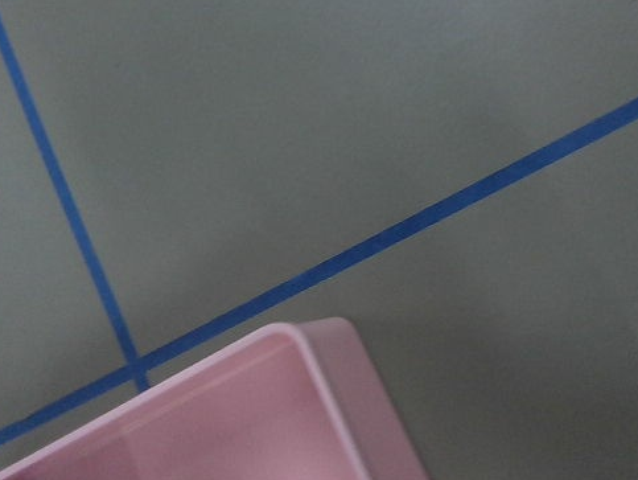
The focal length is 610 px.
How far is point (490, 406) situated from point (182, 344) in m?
0.20

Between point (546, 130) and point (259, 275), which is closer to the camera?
point (546, 130)

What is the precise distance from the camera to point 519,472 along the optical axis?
1.124ft

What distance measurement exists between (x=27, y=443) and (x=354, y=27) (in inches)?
14.11

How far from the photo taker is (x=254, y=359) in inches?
14.92

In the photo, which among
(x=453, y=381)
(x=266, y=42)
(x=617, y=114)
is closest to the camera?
(x=617, y=114)

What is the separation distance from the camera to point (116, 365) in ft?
1.36

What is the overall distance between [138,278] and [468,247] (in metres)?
0.22

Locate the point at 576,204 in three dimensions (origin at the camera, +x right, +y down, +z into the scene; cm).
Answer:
(14.1, -1.9, 32.8)

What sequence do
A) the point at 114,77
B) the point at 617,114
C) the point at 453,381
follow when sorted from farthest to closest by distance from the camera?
the point at 114,77 > the point at 453,381 > the point at 617,114

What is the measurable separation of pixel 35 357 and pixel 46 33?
226mm

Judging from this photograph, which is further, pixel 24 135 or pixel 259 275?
pixel 24 135

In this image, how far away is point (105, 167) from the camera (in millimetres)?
416

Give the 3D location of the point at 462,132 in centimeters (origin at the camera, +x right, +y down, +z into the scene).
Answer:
(8.3, -6.2, 34.5)

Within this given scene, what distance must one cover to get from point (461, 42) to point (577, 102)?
7.3 centimetres

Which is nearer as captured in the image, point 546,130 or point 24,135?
point 546,130

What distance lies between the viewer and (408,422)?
1.181 feet

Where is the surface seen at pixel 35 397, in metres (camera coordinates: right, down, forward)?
(-0.196, 0.108, 0.434)

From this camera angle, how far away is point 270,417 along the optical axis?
0.38 metres

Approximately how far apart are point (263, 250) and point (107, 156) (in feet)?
0.42

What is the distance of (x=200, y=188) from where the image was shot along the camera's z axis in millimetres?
396

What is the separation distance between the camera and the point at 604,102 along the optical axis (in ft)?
1.06

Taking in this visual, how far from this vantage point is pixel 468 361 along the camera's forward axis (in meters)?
0.35
